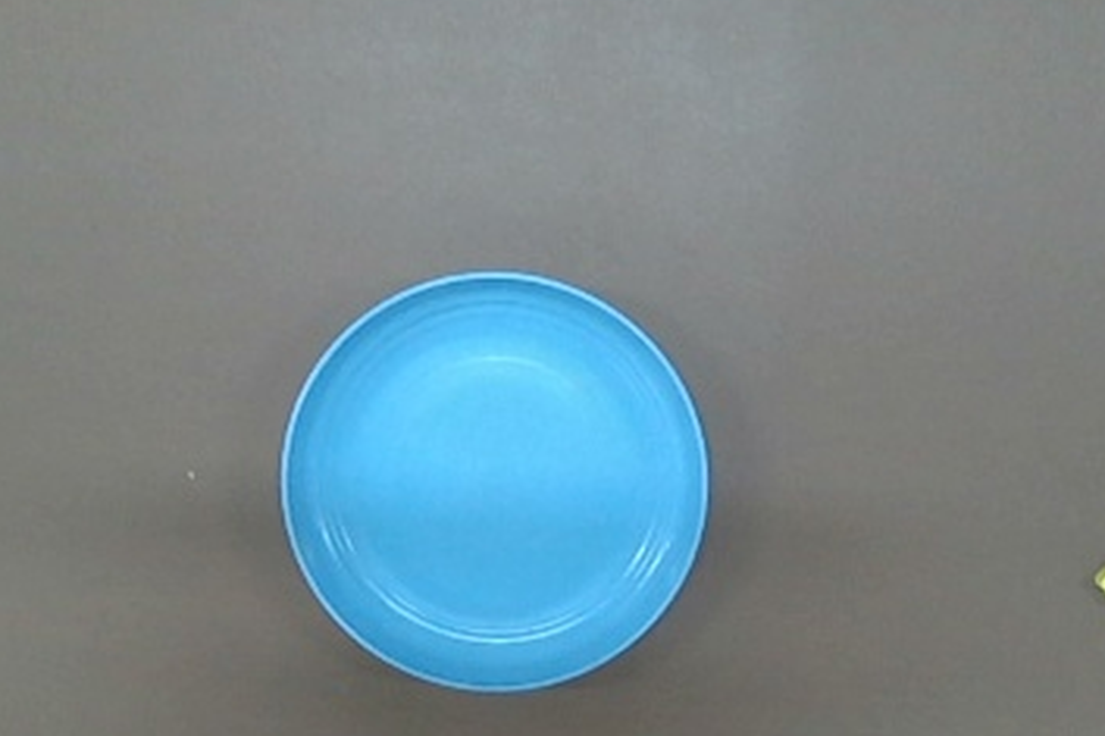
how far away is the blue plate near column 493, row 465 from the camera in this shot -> 57.8 cm.
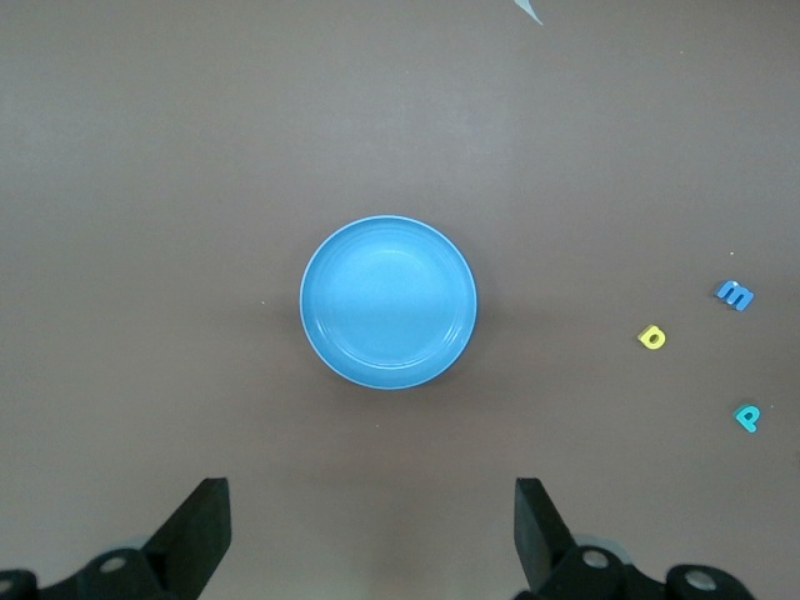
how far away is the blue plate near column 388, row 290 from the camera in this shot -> 55.5 cm.
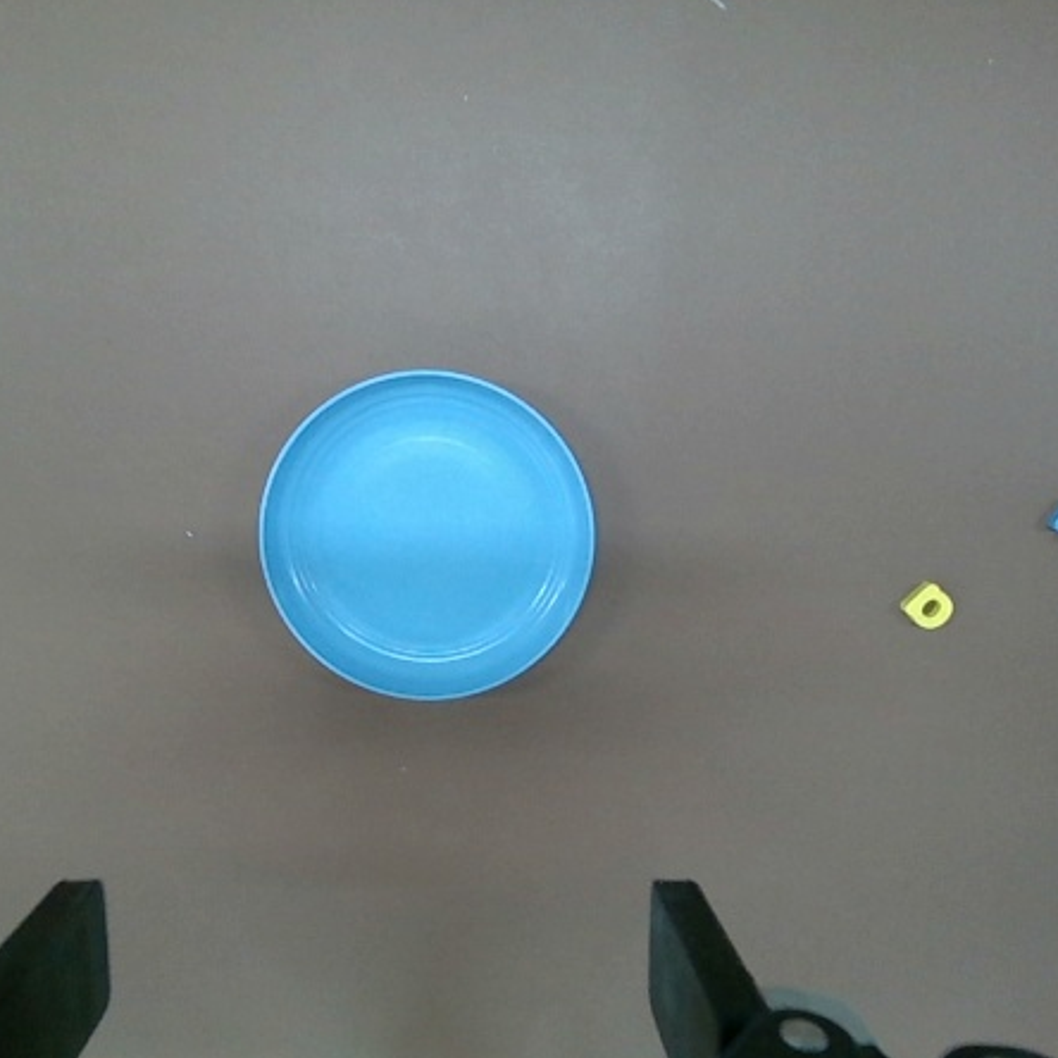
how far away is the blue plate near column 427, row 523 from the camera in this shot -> 55.9 cm.
